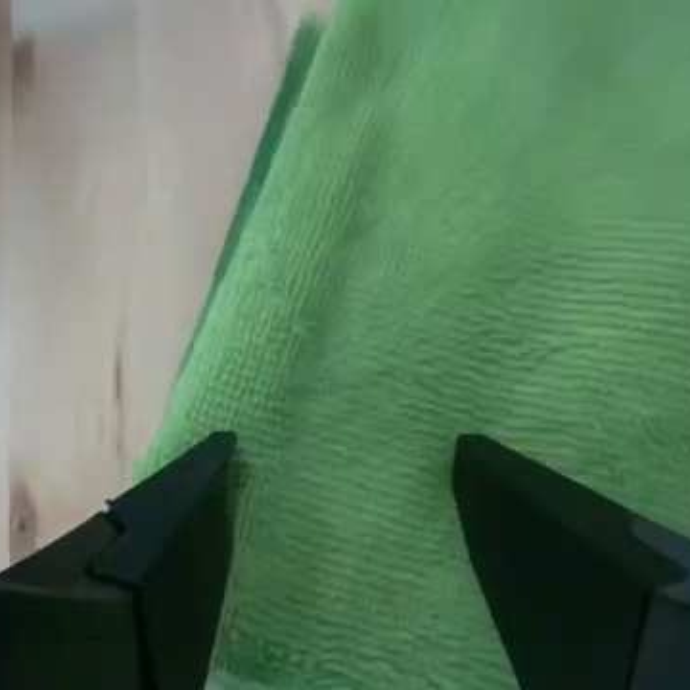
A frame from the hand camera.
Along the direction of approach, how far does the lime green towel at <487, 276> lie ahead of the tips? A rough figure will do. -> 2 centimeters
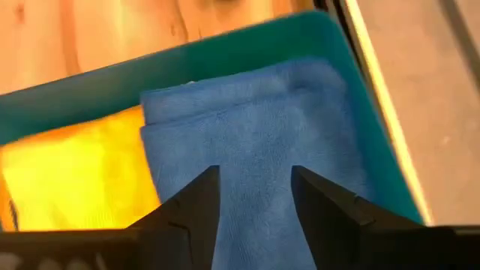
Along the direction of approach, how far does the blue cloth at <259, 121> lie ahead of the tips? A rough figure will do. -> 7 centimeters
